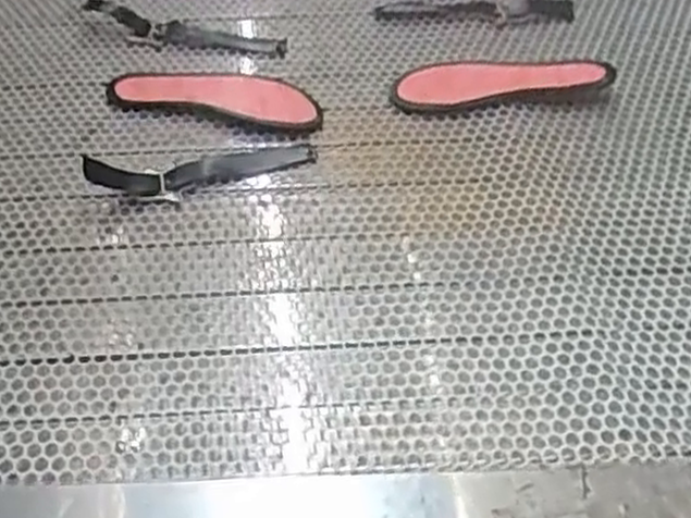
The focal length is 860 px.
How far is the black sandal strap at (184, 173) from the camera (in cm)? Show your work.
Edges: (83, 173), (315, 161)
Physical span ≈ 24.4 cm
Span in pixels = √((315 − 83)² + (173 − 161)²) = 232 px
Distance from the camera = focal length × physical span / span in pixels = 860 × 24.4 / 232 = 90.4 cm
